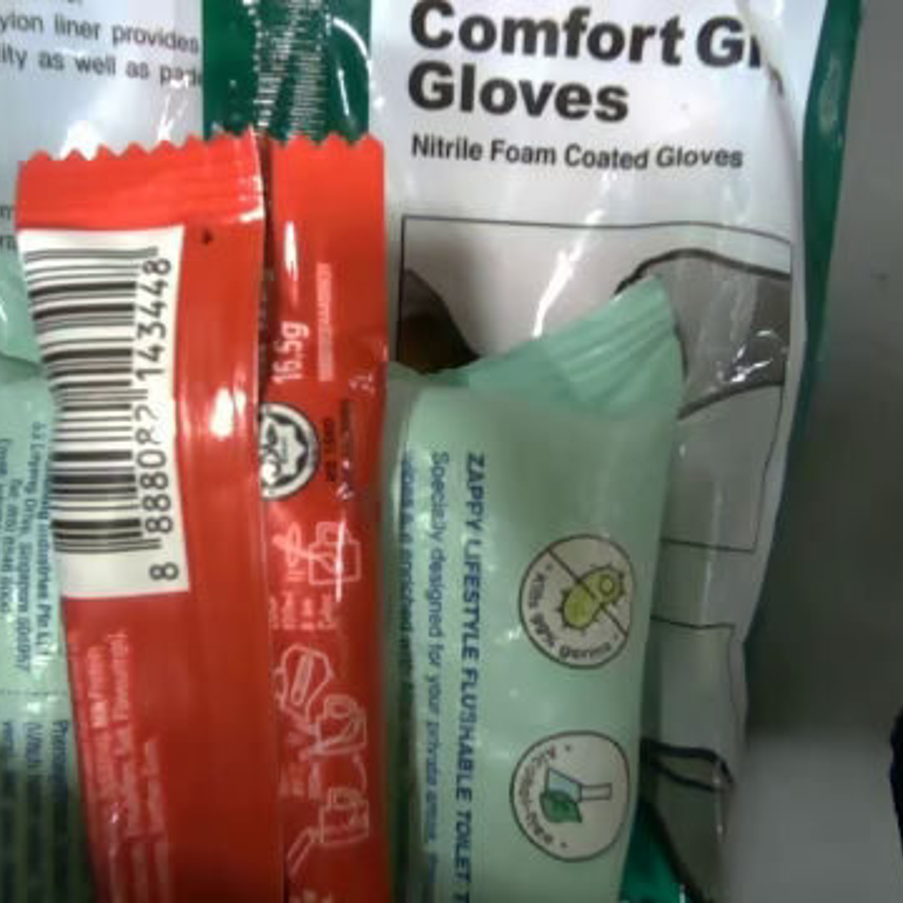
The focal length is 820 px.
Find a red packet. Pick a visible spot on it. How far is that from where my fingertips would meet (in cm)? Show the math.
Where the fingertips would meet: at (462, 741), depth ≈ 9.5 cm
Red packet: at (136, 221), depth ≈ 7.2 cm
Ahead = object depth - fingertip depth = 7.2 - 9.5 = -2.3 cm
Right of the fingertips ≈ -2.9 cm
Down from the fingertips ≈ -5.4 cm
Straight-line distance = √(ahead² + right² + down²) = √((-2.3)² + (-2.9)² + (-5.4)²) = 6.5 cm
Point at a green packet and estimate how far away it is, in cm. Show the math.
Position in the image: (528, 435)
Edge pixels: (390, 589), (650, 589)
Apparent span = 650 - 390 = 260 px
Actual span ≈ 2.6 cm
Depth = focal length × actual span / apparent span = 820 × 2.6 / 260 = 8.2 cm
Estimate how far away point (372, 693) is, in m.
0.07
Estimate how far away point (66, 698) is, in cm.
7.4
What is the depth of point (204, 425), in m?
0.07
